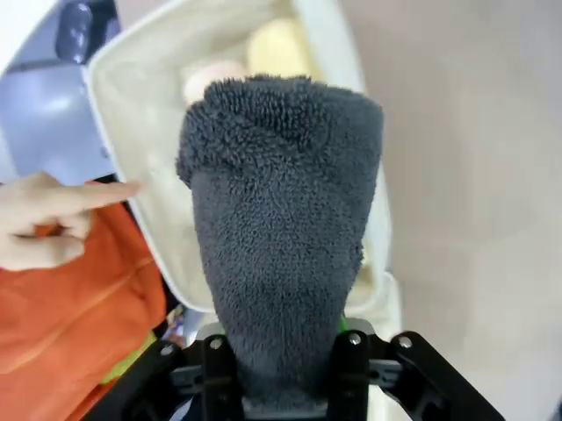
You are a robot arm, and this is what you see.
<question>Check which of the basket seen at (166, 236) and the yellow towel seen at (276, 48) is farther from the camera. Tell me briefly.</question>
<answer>I'd go with the basket.</answer>
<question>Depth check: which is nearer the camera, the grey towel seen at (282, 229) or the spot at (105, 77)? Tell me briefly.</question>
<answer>The grey towel seen at (282, 229) sits closer.</answer>
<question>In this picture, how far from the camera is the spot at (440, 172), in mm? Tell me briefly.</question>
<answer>It's 298 mm away.</answer>
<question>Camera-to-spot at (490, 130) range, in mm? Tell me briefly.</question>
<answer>Looks like 261 mm.</answer>
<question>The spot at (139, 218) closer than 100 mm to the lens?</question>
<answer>no</answer>
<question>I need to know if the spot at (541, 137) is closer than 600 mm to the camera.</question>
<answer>yes</answer>
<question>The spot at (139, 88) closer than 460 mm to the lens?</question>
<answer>yes</answer>
